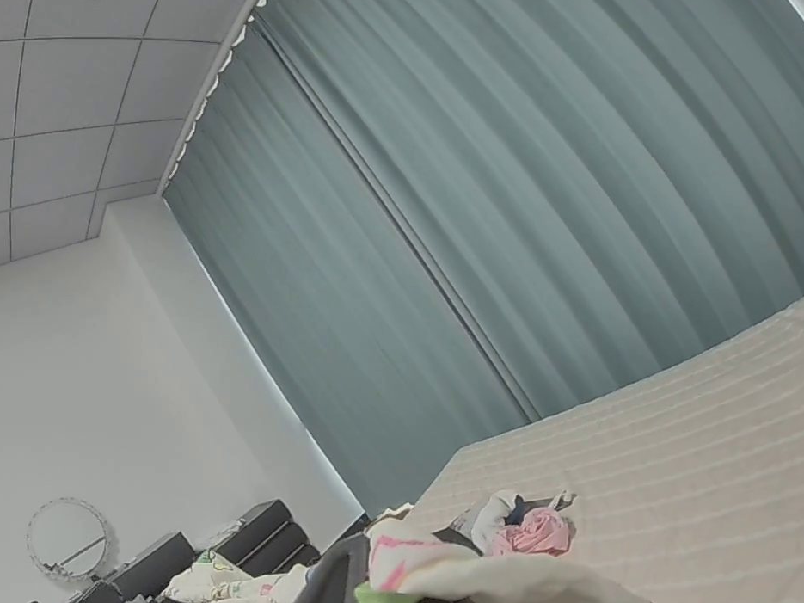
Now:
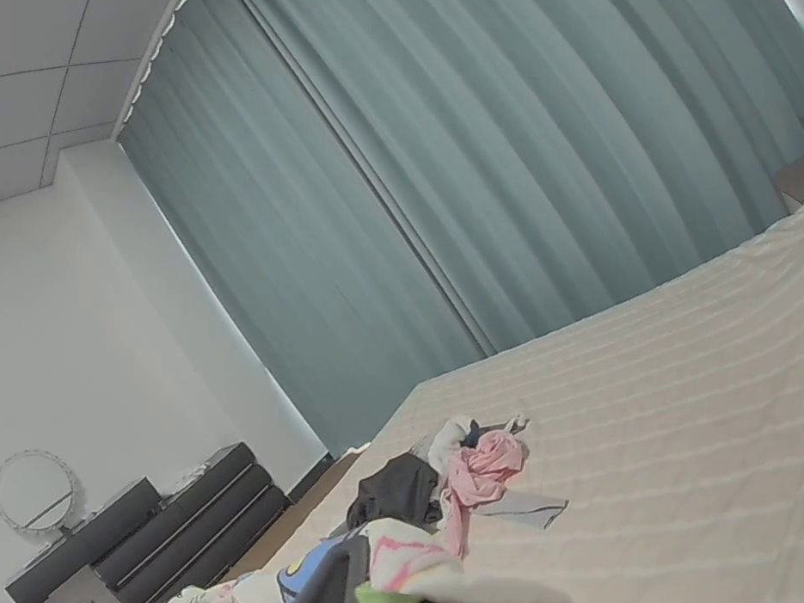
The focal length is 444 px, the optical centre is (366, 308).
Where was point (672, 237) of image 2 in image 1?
[719, 299]
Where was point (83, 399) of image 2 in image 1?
[121, 450]
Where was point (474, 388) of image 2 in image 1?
[517, 456]
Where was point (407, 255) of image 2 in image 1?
[448, 317]
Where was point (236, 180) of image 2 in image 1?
[278, 239]
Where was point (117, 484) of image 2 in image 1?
[151, 537]
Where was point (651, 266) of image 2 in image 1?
[699, 329]
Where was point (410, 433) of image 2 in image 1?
[451, 503]
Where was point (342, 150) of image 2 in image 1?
[384, 213]
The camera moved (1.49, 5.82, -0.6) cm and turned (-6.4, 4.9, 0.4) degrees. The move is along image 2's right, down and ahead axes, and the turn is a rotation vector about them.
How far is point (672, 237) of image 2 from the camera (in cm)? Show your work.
Match in image 1: (719, 299)
Lens distortion: too large to triangulate
Estimated depth ≈ 143.0 cm
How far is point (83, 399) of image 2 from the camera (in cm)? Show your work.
Match in image 1: (121, 450)
Lens distortion: too large to triangulate
Estimated depth ≈ 253.0 cm
